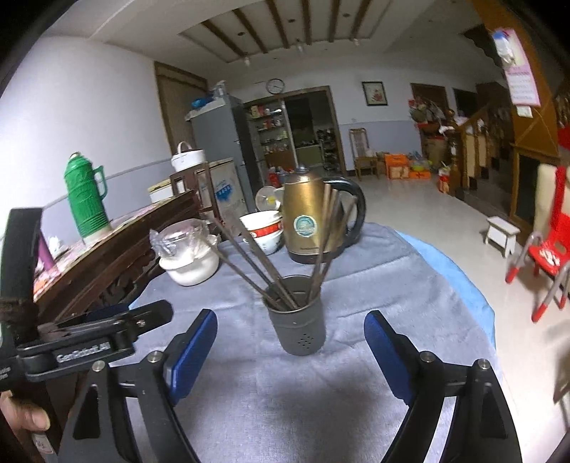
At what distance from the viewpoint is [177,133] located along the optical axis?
2248mm

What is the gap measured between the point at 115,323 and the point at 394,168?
4.284m

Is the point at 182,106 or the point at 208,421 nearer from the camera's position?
the point at 208,421

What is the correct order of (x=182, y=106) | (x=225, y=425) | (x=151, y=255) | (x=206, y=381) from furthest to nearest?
(x=182, y=106), (x=151, y=255), (x=206, y=381), (x=225, y=425)

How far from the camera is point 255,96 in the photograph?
3723 mm

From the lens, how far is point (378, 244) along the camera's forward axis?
1.782 ft

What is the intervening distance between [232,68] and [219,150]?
2098mm

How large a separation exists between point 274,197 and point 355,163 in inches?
94.66

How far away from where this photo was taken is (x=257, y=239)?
0.571 m

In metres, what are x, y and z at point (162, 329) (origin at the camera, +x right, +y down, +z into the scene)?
(-0.281, 0.175, 0.410)

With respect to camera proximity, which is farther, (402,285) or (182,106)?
(182,106)

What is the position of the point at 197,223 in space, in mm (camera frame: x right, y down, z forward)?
(-242, -72, 544)

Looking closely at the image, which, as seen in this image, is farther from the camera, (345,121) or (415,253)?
(345,121)

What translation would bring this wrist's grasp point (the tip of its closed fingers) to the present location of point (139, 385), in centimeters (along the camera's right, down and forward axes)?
(-5.9, 1.5, -7.1)

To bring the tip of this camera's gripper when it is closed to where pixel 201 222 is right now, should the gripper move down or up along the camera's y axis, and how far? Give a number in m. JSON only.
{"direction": "up", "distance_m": 0.117}

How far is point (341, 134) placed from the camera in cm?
399.2

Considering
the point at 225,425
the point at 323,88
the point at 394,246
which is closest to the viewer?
the point at 225,425

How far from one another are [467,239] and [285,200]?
181.6cm

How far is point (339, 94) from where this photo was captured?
139.90 inches

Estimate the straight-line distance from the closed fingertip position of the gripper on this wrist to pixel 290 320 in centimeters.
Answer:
14.8

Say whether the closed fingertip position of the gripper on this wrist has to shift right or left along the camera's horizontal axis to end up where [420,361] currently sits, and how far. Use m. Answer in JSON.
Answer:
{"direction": "right", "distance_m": 0.055}

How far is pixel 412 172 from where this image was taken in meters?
3.433

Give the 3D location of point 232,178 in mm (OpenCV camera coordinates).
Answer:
(-655, -843, 2397)

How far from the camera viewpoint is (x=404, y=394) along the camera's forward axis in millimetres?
67

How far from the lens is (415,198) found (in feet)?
8.181

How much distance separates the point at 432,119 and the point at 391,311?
17.434 ft

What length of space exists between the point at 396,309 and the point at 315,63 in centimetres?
487.8
